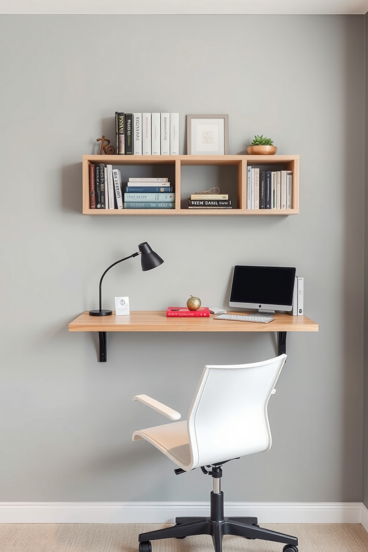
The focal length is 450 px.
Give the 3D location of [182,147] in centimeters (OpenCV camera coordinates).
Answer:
(-1, -69, 240)

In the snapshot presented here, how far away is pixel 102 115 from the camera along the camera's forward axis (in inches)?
94.8

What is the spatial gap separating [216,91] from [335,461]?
212cm

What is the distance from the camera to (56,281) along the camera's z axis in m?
2.44

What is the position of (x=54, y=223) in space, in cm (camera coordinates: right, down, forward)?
(-70, -28, 243)

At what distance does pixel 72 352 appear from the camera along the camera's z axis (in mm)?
2453

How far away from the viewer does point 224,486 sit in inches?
96.7

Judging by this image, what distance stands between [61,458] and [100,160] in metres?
1.61

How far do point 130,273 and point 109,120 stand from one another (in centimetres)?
83

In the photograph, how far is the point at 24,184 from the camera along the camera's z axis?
2418 millimetres

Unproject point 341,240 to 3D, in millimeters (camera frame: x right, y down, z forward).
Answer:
(857, -195, 2447)

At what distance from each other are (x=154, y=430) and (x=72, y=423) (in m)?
0.60

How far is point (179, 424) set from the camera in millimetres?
2170

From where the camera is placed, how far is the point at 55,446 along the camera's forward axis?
8.06 ft

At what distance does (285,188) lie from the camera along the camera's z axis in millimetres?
2264

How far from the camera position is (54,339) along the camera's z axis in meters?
2.45

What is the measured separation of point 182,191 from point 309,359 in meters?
1.15

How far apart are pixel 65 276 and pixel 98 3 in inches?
55.5
